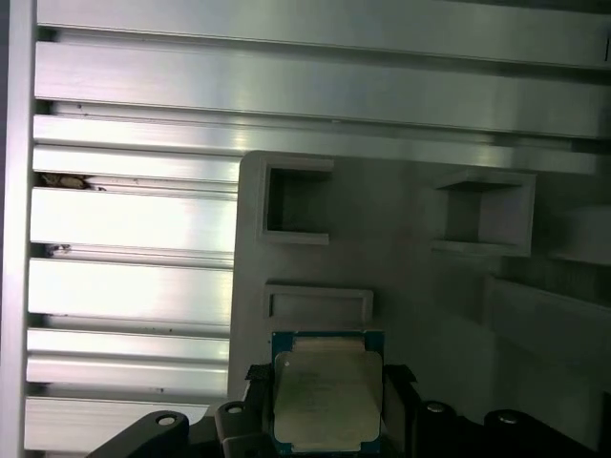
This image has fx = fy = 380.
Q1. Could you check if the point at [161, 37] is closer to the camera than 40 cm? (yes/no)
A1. yes

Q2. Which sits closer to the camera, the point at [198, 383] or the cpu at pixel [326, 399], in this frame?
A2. cpu at pixel [326, 399]

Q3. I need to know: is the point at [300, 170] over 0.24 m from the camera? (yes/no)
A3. no

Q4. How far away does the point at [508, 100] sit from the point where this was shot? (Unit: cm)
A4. 21.3

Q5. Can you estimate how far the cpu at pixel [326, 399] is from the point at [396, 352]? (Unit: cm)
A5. 8.1

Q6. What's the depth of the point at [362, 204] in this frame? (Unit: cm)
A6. 20.7

